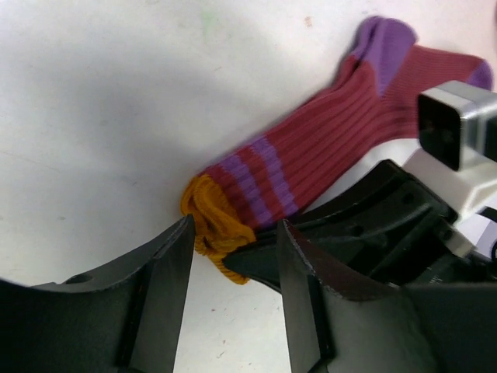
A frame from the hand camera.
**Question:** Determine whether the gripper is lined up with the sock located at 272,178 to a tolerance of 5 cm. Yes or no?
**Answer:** Yes.

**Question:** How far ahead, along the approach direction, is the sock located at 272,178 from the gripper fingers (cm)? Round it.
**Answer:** 4

